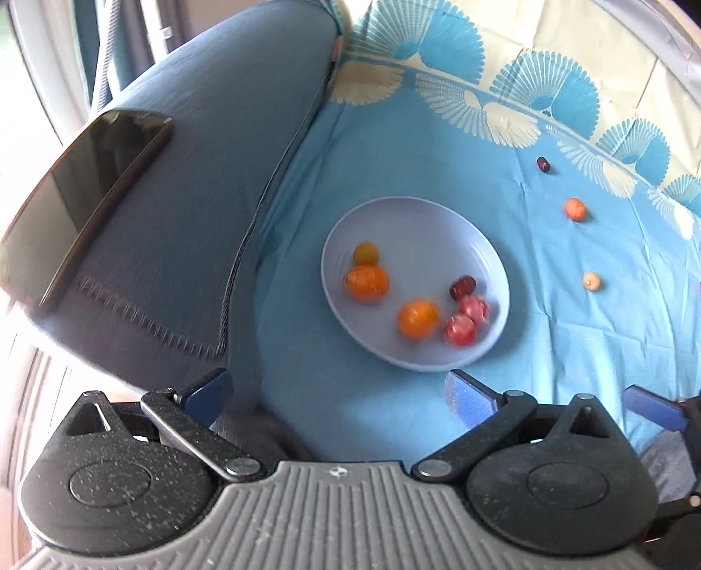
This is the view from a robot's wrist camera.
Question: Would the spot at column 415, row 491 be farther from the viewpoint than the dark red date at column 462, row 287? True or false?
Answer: false

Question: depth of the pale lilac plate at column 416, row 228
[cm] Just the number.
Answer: 35.6

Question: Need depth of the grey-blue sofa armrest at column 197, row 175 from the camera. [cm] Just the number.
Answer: 21.4

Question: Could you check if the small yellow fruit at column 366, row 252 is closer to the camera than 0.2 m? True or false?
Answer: false

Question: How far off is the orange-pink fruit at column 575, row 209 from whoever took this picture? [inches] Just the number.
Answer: 15.9

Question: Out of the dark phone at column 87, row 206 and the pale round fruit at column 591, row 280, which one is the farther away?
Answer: pale round fruit

